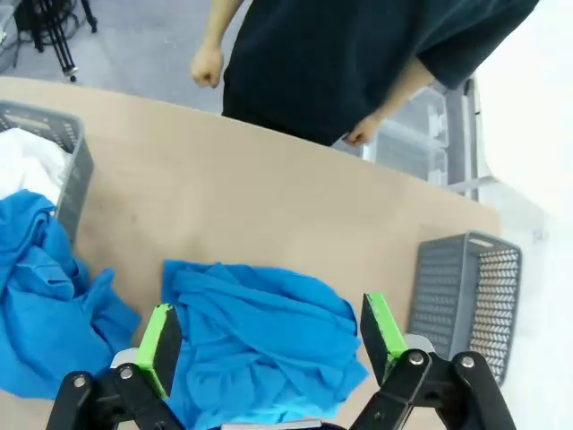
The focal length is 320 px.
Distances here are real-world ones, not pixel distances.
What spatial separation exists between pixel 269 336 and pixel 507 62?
123.2 centimetres

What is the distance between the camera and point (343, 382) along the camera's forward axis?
45.4 cm

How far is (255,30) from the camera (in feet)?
1.749

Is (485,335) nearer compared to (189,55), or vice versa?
(485,335)

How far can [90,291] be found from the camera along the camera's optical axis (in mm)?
311

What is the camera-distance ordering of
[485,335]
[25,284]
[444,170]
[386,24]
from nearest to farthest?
[25,284], [386,24], [485,335], [444,170]

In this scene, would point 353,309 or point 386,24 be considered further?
point 353,309

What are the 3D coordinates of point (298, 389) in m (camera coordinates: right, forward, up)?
(0.017, 0.433, -0.241)

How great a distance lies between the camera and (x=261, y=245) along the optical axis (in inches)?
19.62

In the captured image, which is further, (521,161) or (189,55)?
(189,55)

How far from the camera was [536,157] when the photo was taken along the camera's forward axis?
0.899 m

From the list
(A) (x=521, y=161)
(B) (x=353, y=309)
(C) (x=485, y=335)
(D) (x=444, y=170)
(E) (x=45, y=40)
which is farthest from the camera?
(D) (x=444, y=170)

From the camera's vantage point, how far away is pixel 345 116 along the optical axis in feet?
2.168

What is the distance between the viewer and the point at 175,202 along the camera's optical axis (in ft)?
1.504

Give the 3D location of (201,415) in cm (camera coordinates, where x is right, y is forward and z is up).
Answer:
(-11.9, 39.2, -26.9)

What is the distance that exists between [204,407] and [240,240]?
0.824 feet

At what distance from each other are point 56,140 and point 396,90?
0.646 m

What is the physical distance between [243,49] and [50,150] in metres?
0.408

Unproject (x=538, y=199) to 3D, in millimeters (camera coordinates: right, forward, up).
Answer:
(843, 858, 82)

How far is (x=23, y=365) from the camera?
0.772 ft

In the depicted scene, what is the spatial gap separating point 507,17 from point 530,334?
1616 millimetres

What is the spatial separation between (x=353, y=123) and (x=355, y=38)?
0.890ft

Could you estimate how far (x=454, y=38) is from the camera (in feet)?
1.535
